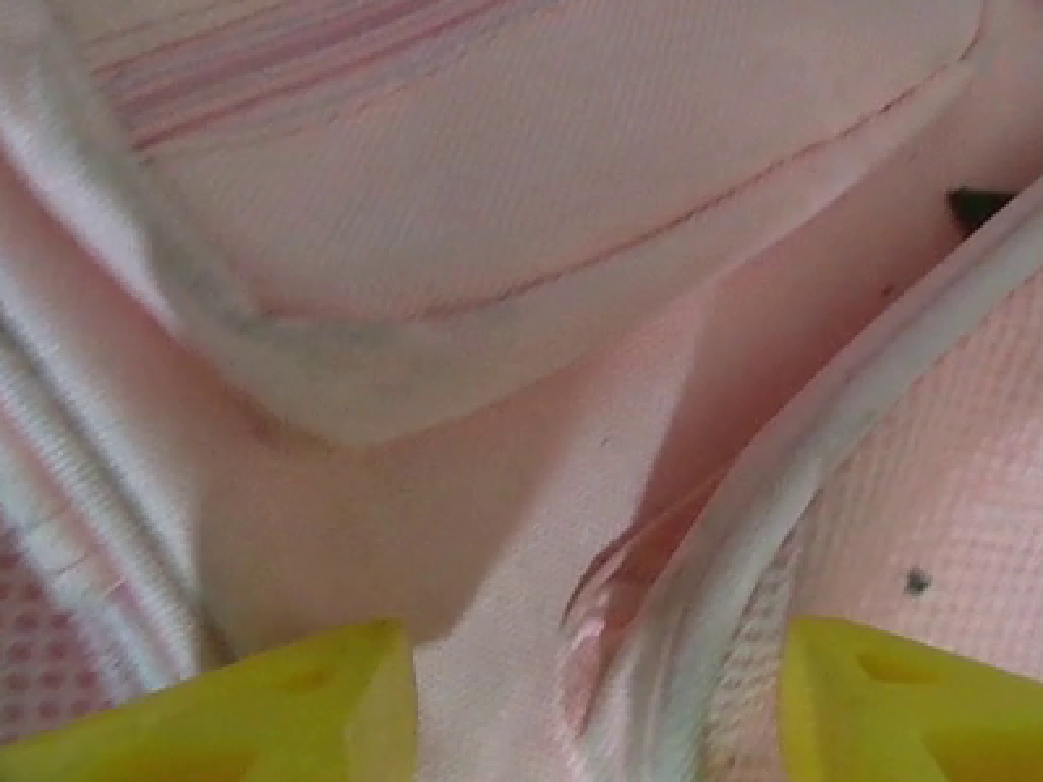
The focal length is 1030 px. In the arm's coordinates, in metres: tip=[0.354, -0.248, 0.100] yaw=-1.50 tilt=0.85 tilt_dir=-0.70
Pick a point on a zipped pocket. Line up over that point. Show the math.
Zipped pocket: at (526, 30)
Spot straight below the gripper: (513, 646)
Gap right in the image ≈ 0.001 m
Gap up in the image ≈ 0.065 m
Image right, in the arm's axes = (cos(yaw), sin(yaw)) = (cos(-1.50), sin(-1.50)) = (0.071, -0.997)
Image up, in the arm's axes = (-sin(yaw), cos(yaw)) = (0.997, 0.071)
Move = gap right × image right + gap up × image up = 0.001 × (0.071, -0.997) + 0.065 × (0.997, 0.071) = (0.065, 0.004) m
New position = tip + move = (0.354, -0.248) + (0.065, 0.004) = (0.419, -0.244) m
Distance to move = √(0.065² + 0.004²) = 0.065 m
Lined up already (within 0.02 m)? 0.065 ≥ 0.02, so no
